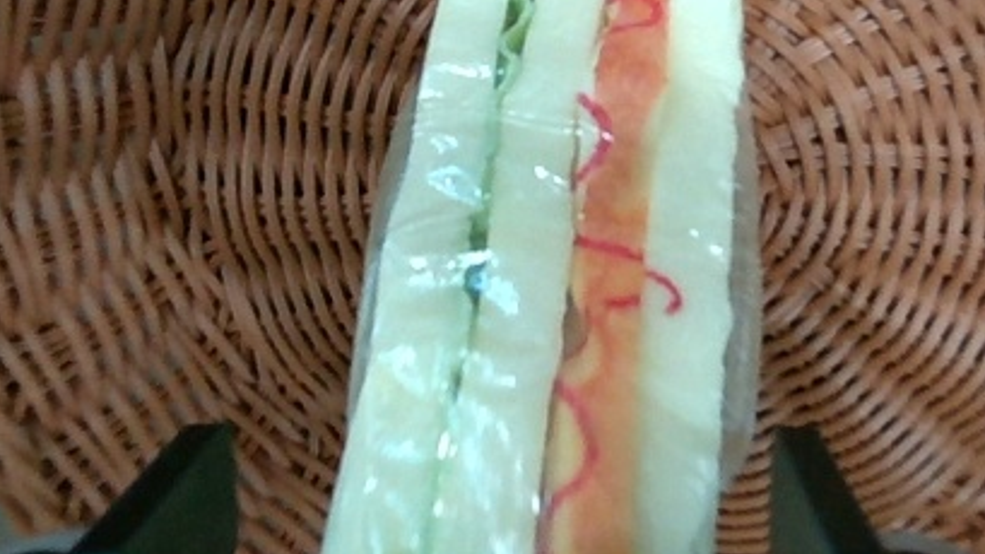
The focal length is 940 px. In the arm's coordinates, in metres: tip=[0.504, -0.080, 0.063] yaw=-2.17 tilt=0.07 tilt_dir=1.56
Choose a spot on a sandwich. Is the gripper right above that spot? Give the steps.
Sandwich: at (550, 350)
Where the gripper would land: (510, 444)
Offset right in the image: about 0.011 m
Offset up in the image: about 0.033 m
Image right, in the arm's axes = (cos(yaw), sin(yaw)) = (cos(-2.17), sin(-2.17)) = (-0.564, -0.826)
Image up, in the arm's axes = (-sin(yaw), cos(yaw)) = (0.826, -0.564)
Move = offset right * image right + offset up * image up = 0.011 * (-0.564, -0.826) + 0.033 * (0.826, -0.564) = (0.021, -0.028) m
Target = tip + move = (0.504, -0.080) + (0.021, -0.028) = (0.525, -0.108) m
Distance to move = sqrt(0.021^2 + (-0.028)^2) = 0.035 m
Lined up (within 0.02 m)? 0.035 >= 0.02, so no
